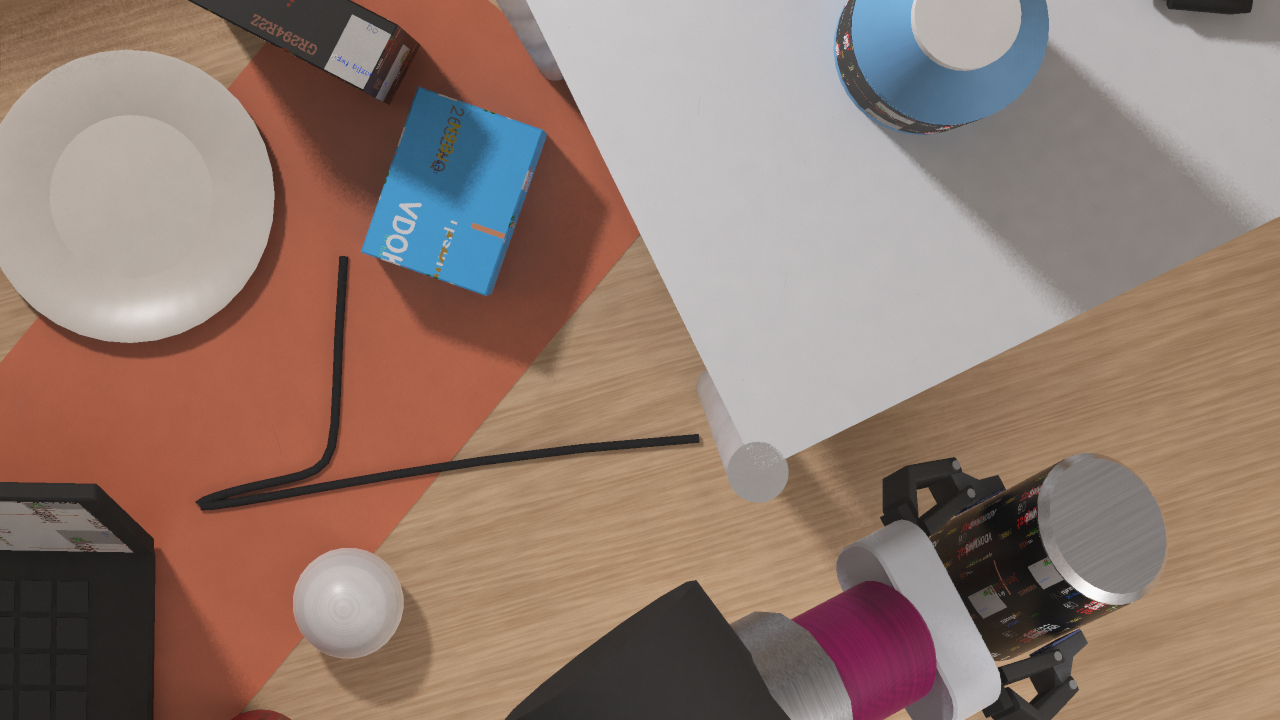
Depth reading at the surface at x=650, y=286?
roughly 1.84 meters
Distance of the surface at x=650, y=286 relative to the plate near x=131, y=196?
roughly 0.27 meters
I need the actual distance from the box near x=454, y=191 to the ball near x=348, y=603, not the on-screen one.
roughly 0.22 meters
Find the distance between the ball near x=348, y=603 and the camera.
roughly 1.79 meters
